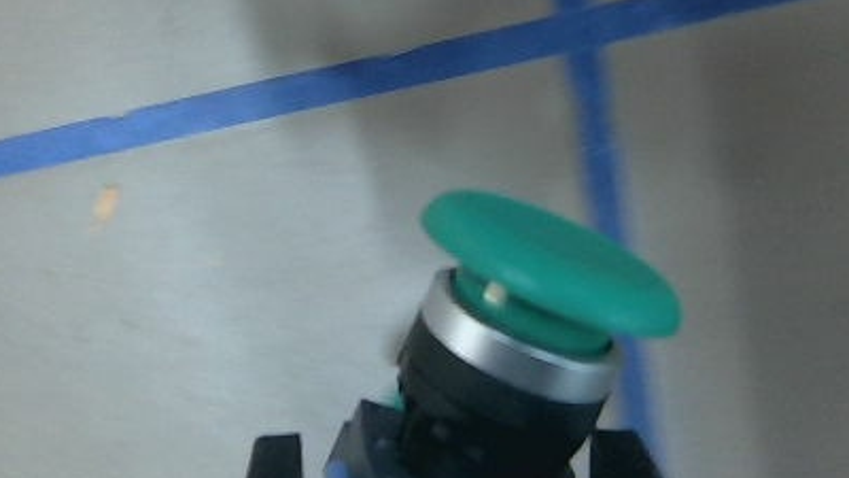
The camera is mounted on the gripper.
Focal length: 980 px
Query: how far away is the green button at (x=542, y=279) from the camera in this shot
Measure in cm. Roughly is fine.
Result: approx. 13 centimetres
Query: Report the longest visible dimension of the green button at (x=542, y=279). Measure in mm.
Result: approx. 37 millimetres
